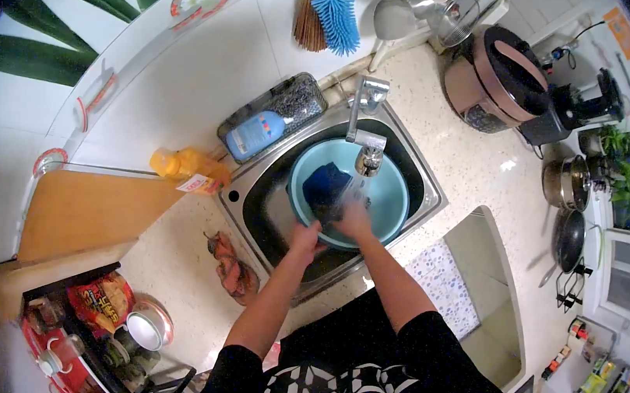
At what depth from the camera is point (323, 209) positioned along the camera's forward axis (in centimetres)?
73.0

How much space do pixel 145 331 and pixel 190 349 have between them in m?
0.18

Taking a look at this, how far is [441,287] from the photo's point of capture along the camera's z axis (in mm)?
1392

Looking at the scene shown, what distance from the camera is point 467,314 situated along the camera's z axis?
135.5 centimetres

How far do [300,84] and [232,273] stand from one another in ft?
1.59

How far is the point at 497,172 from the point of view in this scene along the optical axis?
634mm

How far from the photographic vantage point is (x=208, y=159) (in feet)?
1.89

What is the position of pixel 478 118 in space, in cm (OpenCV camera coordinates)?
(44.6, -21.9, 52.4)

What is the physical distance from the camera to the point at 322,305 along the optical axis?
62.6cm

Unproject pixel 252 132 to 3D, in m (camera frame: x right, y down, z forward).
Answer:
(-0.135, -0.139, 0.499)

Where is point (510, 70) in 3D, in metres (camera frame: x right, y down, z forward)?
(0.483, -0.320, 0.383)

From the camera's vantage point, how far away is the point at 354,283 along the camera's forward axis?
24.78 inches

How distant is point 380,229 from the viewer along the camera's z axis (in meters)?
0.70

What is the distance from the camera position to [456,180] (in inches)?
24.94

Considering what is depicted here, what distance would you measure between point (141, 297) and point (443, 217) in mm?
1017

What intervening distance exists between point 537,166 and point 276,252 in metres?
1.04

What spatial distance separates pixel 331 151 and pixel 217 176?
362mm

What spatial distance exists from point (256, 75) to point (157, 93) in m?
0.20
